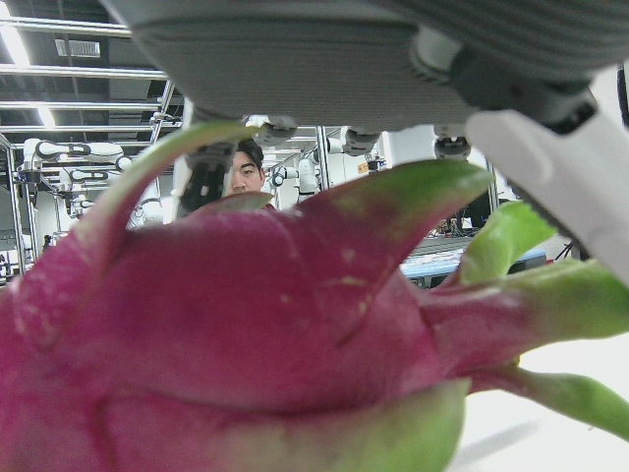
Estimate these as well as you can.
1. Tell me how far into the scene the spot at pixel [232, 52] sits, measured from the camera. Give it in millimeters.
84 mm
2. Say how far the spot at pixel [50, 336] is from the spot at pixel [232, 52]. Give it in millimeters.
61 mm
3. Give me the direct distance from the spot at pixel [515, 160] to the spot at pixel [44, 365]. Give it in millimeters.
91 mm
